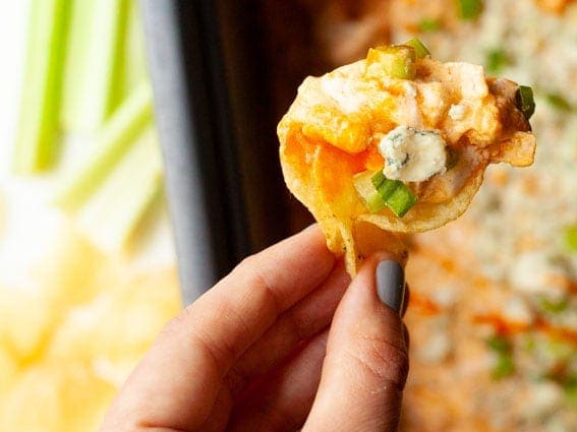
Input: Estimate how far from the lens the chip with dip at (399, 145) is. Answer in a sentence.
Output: The camera sees the chip with dip at (399, 145) at a depth of 38cm.
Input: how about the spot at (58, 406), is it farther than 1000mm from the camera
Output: Nope
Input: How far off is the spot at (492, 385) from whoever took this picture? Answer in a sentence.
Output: Relative to the camera, the spot at (492, 385) sits at a depth of 53cm.
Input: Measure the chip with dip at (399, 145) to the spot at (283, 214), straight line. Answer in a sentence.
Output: Taking depth into account, the chip with dip at (399, 145) and the spot at (283, 214) are 15cm apart.
